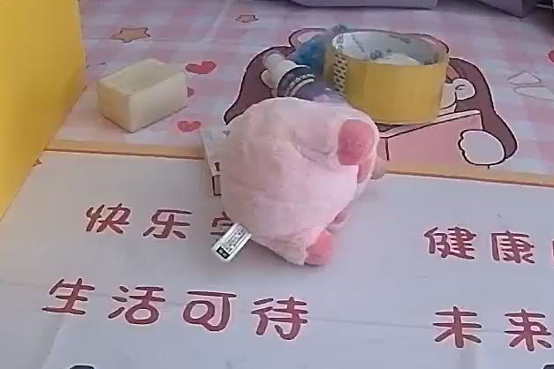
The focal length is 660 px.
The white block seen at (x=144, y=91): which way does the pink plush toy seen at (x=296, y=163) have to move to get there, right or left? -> left
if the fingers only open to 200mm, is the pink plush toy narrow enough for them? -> yes
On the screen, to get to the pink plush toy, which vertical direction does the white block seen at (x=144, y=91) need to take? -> down
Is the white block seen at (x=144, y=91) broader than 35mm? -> yes
